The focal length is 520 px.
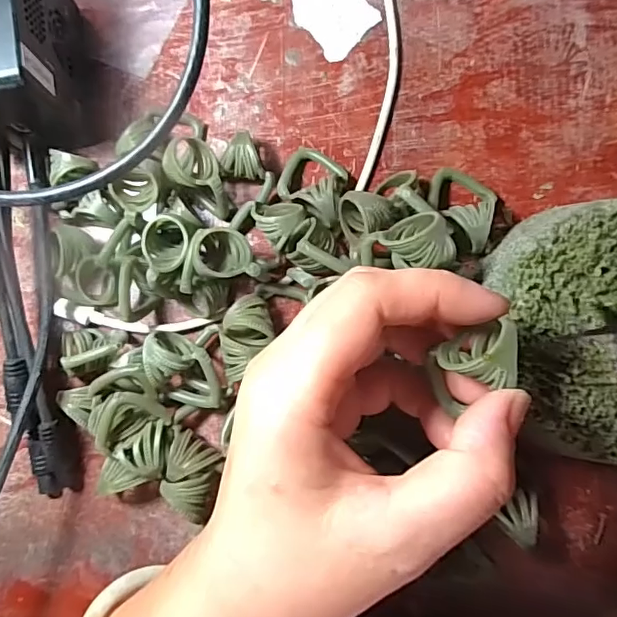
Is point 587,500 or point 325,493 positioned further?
point 587,500

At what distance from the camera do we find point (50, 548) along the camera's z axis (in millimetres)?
252

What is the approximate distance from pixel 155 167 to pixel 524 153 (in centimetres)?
17.3

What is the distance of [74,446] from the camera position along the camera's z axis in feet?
0.81

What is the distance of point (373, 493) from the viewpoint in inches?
5.99

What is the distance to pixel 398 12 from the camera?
0.25 metres

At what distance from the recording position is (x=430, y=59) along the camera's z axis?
0.831 ft

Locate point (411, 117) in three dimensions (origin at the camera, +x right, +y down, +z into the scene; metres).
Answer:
(0.050, -0.095, 0.253)

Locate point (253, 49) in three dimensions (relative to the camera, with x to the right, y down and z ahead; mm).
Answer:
(-29, -134, 256)

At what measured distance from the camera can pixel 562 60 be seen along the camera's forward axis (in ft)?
0.82

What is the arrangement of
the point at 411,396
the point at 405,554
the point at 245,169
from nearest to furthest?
the point at 405,554 < the point at 411,396 < the point at 245,169

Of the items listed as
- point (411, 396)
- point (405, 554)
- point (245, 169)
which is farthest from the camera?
point (245, 169)

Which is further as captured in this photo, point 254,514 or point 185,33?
point 185,33

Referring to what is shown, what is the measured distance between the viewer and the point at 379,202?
0.22m

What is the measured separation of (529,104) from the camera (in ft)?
0.82

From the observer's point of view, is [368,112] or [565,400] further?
[368,112]

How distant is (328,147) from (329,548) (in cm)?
18.1

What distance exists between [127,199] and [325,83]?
114 millimetres

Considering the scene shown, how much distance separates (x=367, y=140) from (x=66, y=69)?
14.7cm

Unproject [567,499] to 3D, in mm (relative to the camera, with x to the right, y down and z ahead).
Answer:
(115, 85, 247)

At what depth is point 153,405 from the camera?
0.23 m

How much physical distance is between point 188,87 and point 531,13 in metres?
0.19

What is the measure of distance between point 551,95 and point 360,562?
0.23 metres
